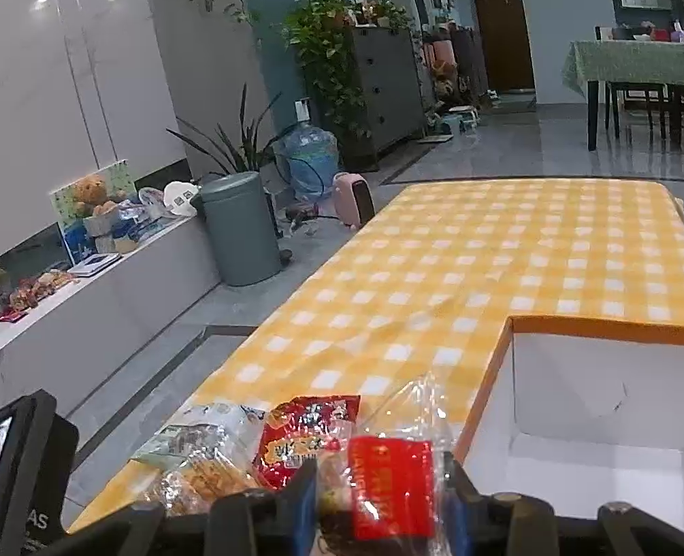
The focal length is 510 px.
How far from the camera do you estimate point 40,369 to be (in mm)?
1307

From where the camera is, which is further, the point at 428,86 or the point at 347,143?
the point at 428,86

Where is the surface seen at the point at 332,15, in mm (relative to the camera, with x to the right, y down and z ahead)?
(-87, -1639, 2870)

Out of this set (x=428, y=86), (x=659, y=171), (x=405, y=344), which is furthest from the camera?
(x=428, y=86)

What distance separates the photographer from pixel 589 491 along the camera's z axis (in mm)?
316

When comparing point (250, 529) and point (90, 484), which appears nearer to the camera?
point (250, 529)

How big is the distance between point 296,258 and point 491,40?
13.914 ft

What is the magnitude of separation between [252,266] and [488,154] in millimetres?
2043

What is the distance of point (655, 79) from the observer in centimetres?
256.2

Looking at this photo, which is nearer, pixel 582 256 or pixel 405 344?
pixel 405 344

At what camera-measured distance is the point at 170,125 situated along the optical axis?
2103 mm

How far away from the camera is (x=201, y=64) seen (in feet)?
7.369

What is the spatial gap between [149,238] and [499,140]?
2808mm

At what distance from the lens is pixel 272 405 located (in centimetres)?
50.1

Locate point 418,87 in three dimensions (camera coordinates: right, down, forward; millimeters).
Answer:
(596, -1589, 3985)

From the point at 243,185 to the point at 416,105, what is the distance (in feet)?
8.358

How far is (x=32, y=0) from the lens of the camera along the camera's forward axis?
1.405 metres

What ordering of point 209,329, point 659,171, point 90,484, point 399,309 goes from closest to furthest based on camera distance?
point 399,309 → point 90,484 → point 209,329 → point 659,171

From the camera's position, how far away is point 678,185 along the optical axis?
87.04 inches

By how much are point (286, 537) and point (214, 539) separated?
17 millimetres

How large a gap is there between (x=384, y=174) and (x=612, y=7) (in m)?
3.110

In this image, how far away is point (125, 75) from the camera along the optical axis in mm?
1866

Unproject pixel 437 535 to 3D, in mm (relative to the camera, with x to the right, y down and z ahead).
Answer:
(21, 57, 101)
